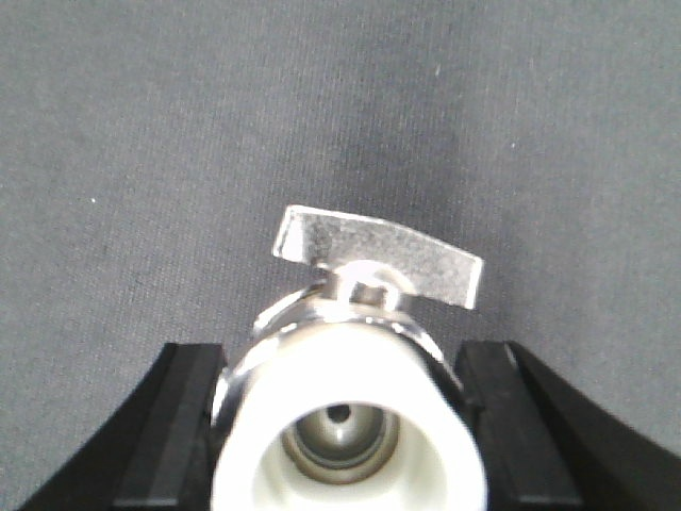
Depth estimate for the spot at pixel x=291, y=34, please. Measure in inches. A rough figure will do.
11 inches from the camera.

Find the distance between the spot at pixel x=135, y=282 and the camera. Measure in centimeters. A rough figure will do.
That's 26 centimeters.

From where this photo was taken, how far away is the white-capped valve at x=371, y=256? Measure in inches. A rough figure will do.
Depth: 5 inches.

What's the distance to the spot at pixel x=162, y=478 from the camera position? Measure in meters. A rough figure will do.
Around 0.08 meters.

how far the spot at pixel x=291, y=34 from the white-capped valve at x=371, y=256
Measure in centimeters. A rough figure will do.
It comes to 20 centimeters.

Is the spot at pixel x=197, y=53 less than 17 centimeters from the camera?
No.

